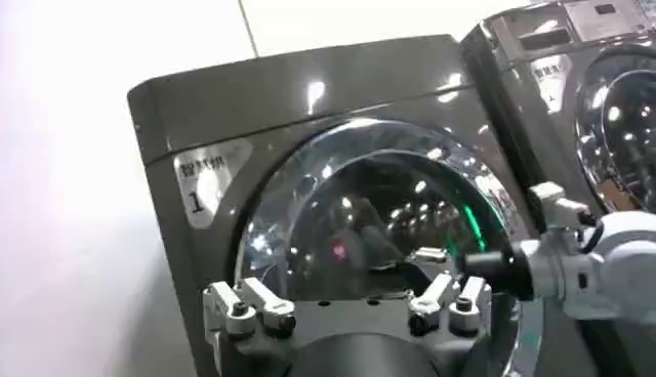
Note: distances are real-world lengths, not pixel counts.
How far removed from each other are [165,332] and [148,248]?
27.4 centimetres

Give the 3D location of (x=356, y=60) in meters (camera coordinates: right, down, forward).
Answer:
(0.055, -0.232, 0.611)

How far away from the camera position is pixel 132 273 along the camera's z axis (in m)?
1.08

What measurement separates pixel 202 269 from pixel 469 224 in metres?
0.46

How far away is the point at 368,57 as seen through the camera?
62.1 cm

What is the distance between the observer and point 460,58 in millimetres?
697

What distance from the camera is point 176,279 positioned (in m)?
0.49

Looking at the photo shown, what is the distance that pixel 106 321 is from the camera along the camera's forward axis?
3.373 feet

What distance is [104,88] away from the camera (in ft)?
3.89

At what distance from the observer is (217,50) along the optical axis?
52.40 inches

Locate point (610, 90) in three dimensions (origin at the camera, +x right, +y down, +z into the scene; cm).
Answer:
(65.0, -22.5, 76.7)

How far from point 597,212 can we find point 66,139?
1.50 metres

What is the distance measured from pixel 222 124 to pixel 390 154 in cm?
27.6

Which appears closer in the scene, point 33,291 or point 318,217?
point 318,217

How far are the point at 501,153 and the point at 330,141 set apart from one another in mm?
367

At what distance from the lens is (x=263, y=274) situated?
49.3 centimetres

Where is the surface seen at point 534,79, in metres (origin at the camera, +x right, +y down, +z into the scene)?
(0.446, -0.234, 0.716)

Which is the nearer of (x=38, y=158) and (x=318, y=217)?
(x=318, y=217)

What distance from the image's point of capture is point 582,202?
0.68 metres

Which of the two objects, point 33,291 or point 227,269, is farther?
point 33,291

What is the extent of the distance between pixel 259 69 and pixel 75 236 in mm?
912
